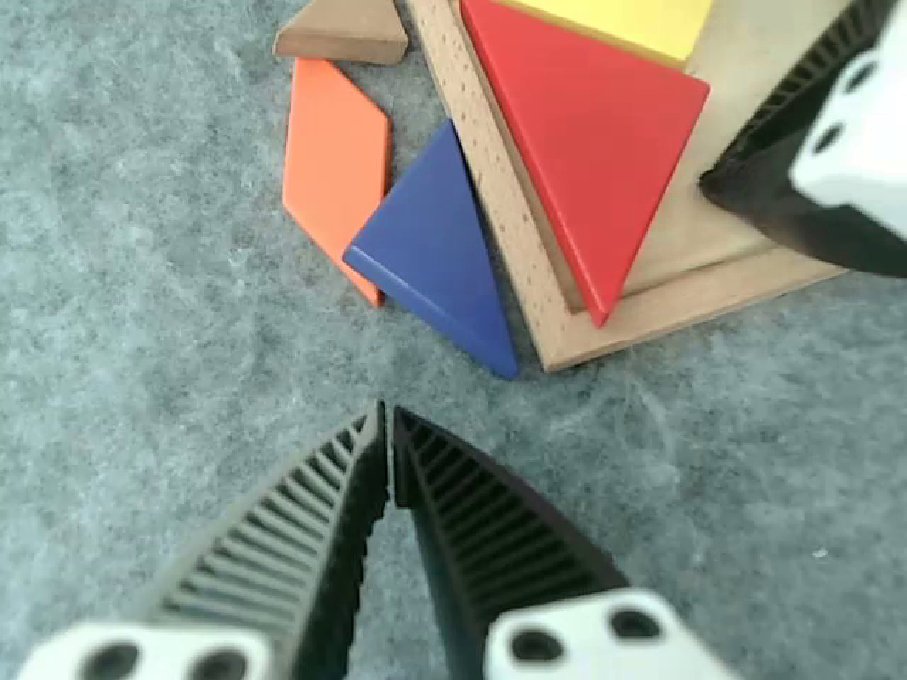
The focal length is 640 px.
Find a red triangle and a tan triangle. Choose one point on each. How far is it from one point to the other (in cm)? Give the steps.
Red triangle: pixel (600, 116), depth ≈ 14.1 cm
Tan triangle: pixel (332, 29), depth ≈ 15.1 cm
Offset in the image plane ≈ 6.5 cm
Depth offset = 15.1 - 14.1 = 1.0 cm
Distance = √(offset in the image plane² + depth offset²) = √(6.5² + 1.0²) = 6.6 cm
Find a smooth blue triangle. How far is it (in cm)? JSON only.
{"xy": [420, 248], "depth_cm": 14.0}
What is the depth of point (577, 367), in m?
0.14
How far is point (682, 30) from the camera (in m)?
0.14
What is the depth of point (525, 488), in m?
0.10
